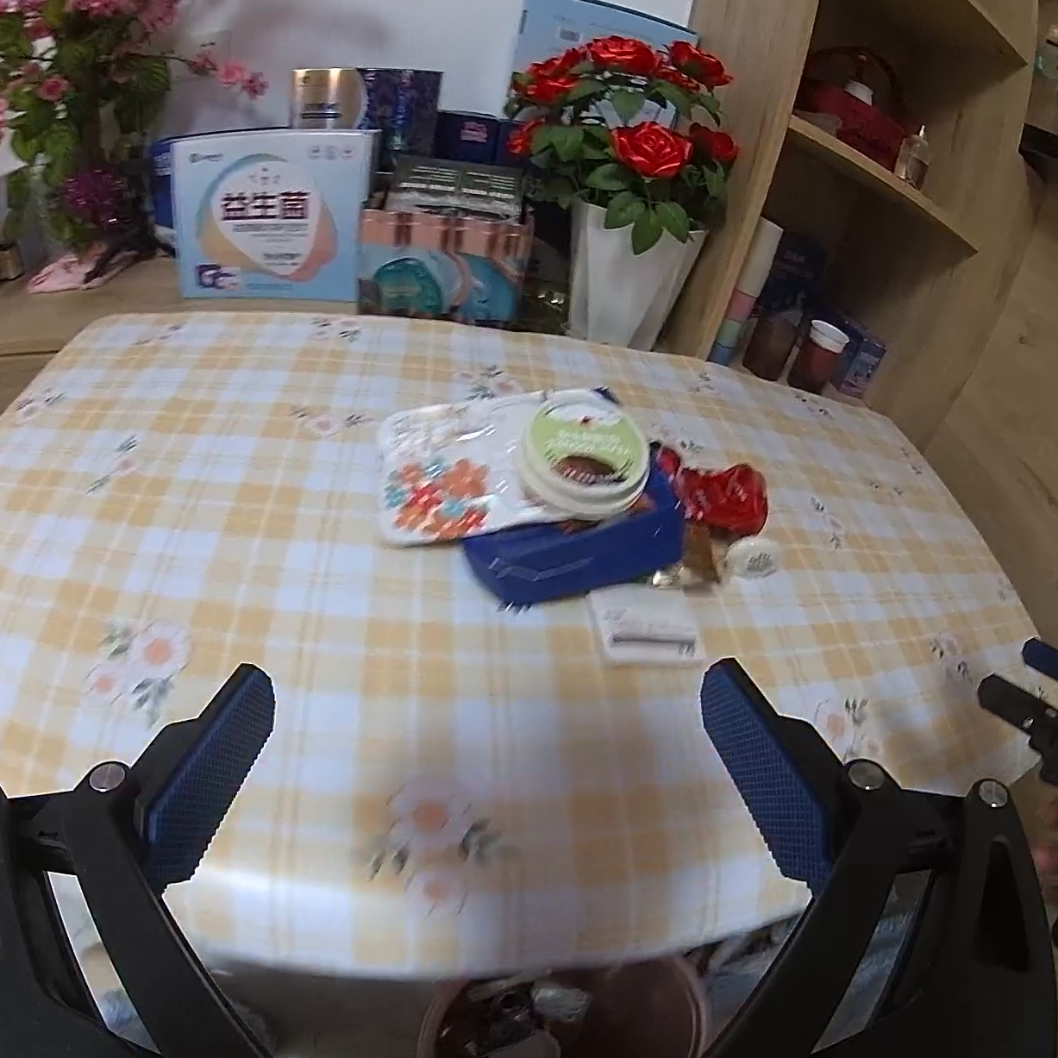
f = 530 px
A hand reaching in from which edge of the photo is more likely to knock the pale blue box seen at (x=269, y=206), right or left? Left
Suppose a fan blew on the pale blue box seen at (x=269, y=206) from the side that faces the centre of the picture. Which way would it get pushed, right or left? Left
